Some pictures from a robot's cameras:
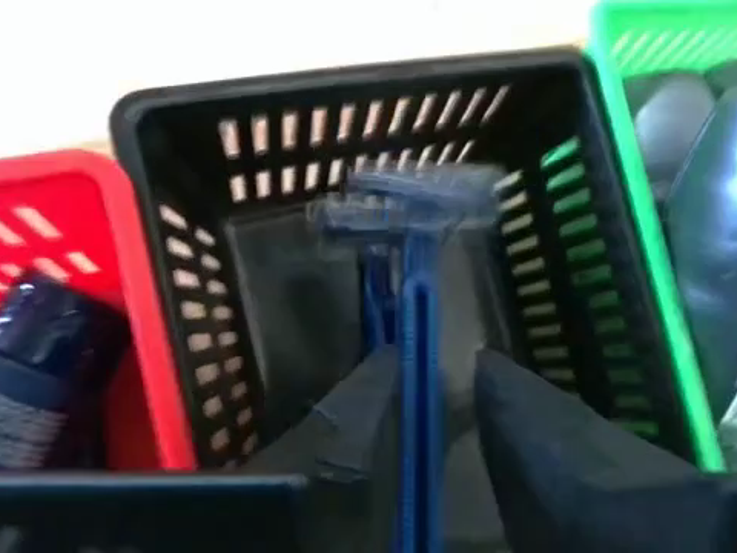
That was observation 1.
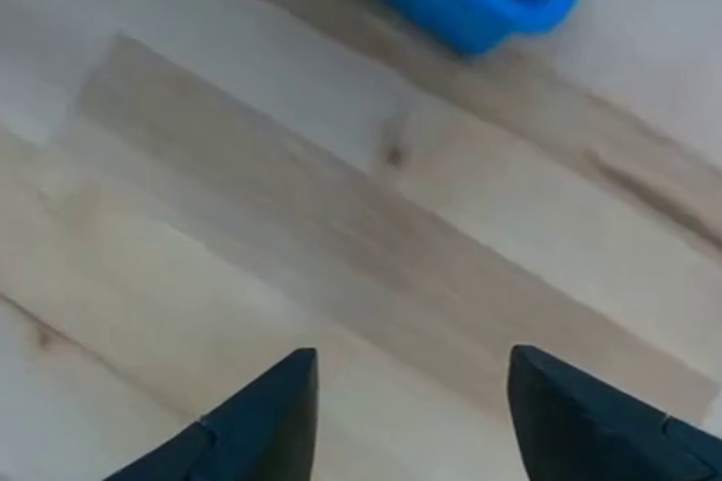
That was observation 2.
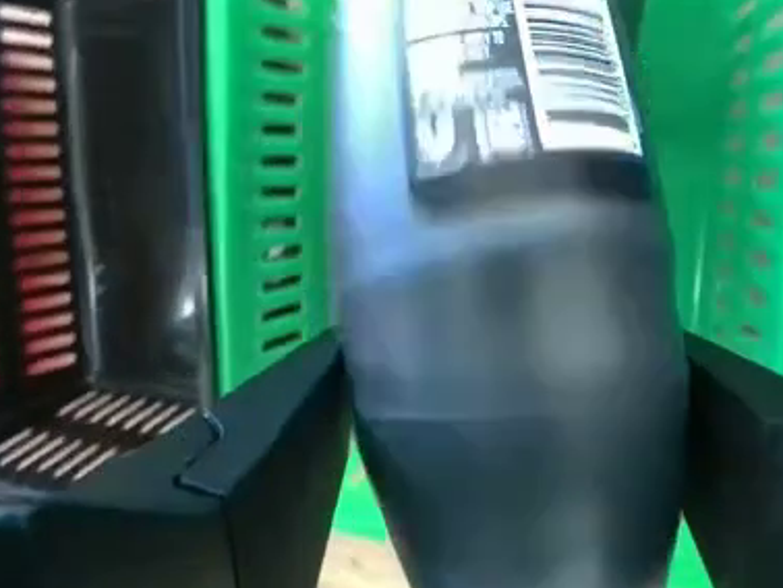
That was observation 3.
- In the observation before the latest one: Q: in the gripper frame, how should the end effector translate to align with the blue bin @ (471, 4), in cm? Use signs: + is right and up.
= (1.1, 6.9)
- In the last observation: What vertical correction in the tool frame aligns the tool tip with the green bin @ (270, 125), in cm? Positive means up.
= 2.8
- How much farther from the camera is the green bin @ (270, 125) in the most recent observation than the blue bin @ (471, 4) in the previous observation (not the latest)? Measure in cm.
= 2.9
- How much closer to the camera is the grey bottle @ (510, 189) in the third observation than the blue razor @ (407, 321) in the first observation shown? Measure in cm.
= 3.3
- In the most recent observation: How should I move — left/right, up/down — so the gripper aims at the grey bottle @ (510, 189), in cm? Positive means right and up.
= (-0.4, 3.6)
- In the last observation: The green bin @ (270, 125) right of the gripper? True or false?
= false
